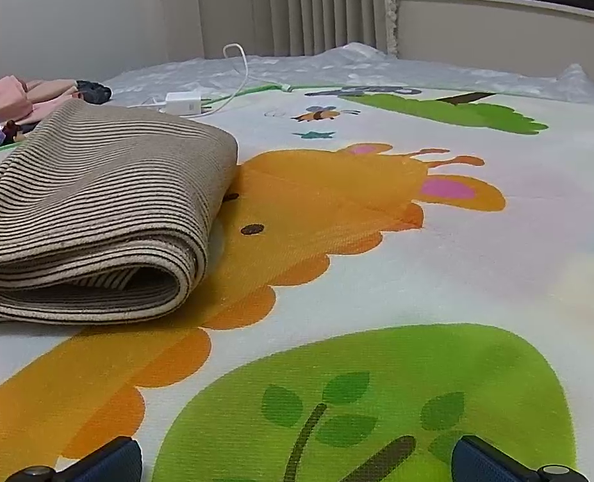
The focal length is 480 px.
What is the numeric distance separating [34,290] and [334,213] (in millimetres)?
179

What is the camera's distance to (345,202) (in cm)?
30.7

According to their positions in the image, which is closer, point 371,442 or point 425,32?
point 371,442

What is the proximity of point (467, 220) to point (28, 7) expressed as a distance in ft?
5.328

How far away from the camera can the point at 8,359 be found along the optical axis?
0.194 meters

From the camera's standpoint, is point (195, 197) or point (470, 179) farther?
point (470, 179)

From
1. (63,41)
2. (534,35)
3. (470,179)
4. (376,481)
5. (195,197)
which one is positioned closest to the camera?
(376,481)

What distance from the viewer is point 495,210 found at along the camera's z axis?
287 millimetres

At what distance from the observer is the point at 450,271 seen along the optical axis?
23.2 centimetres

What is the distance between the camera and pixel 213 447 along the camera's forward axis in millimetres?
146

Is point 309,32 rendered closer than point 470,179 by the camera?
No

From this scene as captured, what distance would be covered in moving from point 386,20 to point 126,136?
1.906 meters

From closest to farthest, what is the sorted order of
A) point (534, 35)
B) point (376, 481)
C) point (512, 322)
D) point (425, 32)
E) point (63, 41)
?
point (376, 481)
point (512, 322)
point (63, 41)
point (534, 35)
point (425, 32)

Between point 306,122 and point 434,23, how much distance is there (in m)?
1.690

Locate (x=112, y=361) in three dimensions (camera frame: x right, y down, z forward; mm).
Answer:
(-78, 49, 187)

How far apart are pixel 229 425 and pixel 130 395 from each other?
43 millimetres

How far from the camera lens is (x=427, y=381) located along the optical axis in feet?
0.553

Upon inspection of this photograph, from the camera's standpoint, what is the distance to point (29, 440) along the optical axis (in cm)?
14.9

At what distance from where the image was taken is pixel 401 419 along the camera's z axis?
15.4cm

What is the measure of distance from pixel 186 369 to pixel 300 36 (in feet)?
7.220

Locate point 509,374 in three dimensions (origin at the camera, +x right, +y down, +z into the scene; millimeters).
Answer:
(82, 49, 167)

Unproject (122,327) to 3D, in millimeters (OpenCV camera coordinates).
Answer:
(-81, 38, 209)

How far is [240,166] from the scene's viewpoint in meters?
0.386
